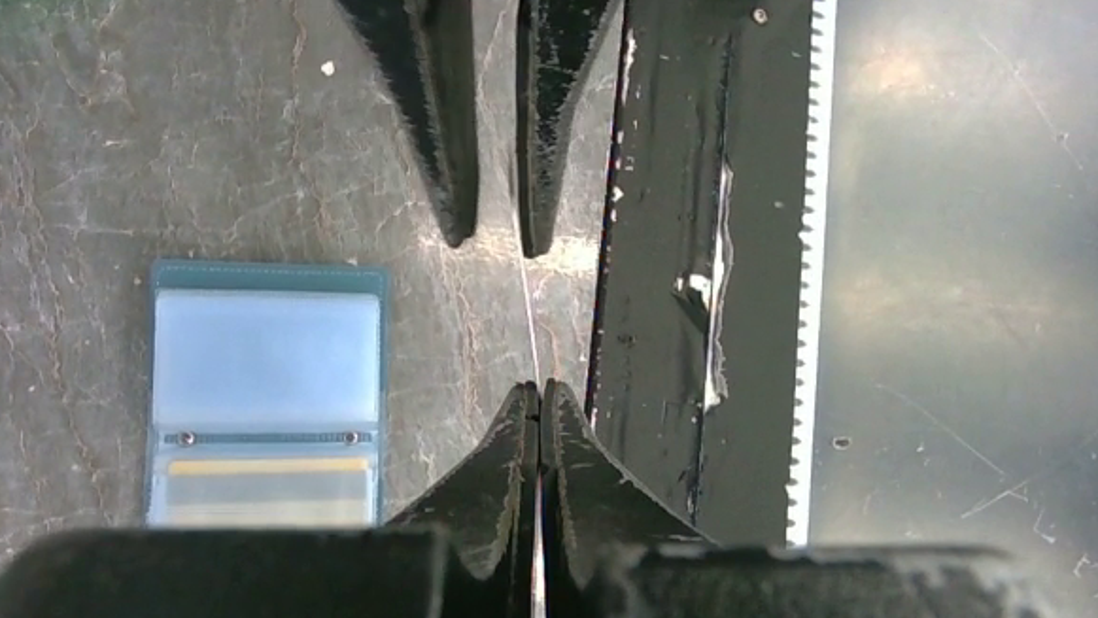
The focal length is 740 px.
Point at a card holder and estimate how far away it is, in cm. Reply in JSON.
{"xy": [265, 395], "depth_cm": 33.3}
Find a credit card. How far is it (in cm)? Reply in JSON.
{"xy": [531, 320], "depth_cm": 38.0}
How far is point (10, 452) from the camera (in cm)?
31.7
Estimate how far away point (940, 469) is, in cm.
42.4
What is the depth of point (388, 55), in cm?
10.6
